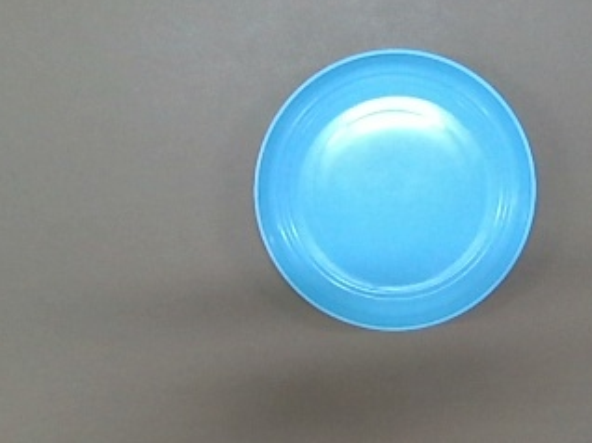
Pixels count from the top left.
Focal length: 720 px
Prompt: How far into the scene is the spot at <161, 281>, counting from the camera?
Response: 55.2 cm from the camera.

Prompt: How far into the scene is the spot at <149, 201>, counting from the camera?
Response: 54.5 cm from the camera.

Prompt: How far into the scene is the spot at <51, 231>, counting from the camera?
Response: 55.4 cm from the camera.

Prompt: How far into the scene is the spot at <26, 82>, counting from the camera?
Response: 54.3 cm from the camera.

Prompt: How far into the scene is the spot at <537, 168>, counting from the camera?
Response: 51.8 cm from the camera.

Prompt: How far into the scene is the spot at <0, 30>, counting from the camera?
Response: 54.0 cm from the camera.

